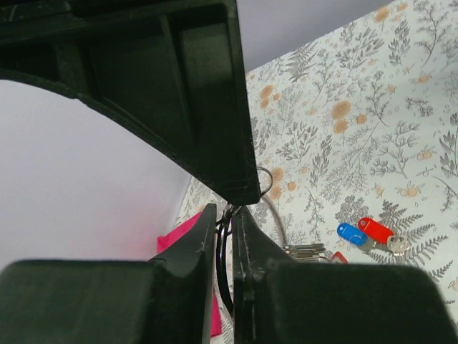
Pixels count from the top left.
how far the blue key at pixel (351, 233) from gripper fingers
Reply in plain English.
The Euclidean distance from the gripper fingertips to the blue key at pixel (351, 233) is 32.6 centimetres.
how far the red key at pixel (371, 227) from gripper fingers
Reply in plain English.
The Euclidean distance from the gripper fingertips to the red key at pixel (371, 227) is 31.6 centimetres.
